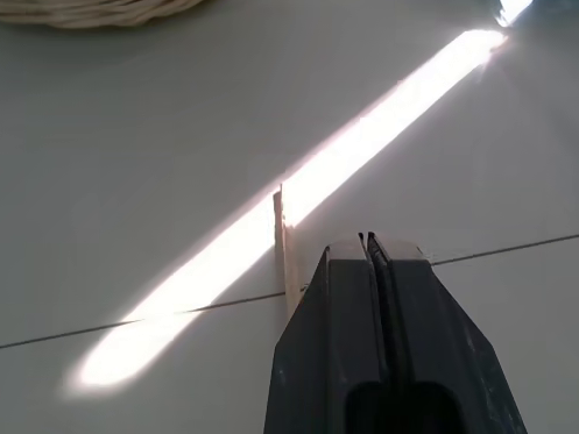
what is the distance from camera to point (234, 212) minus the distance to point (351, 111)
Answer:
-39 millimetres
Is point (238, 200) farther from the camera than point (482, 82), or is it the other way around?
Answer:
point (482, 82)
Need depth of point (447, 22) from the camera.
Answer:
304 millimetres
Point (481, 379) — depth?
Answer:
60 millimetres
